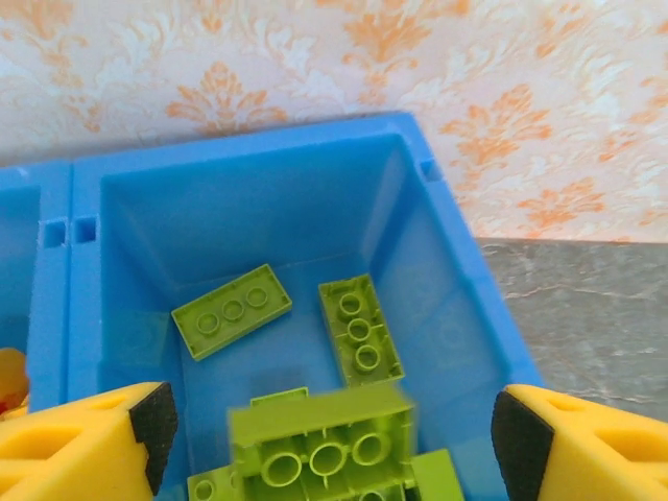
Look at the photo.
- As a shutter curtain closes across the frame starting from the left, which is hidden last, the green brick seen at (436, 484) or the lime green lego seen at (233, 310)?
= the green brick
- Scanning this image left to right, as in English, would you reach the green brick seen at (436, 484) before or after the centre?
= after
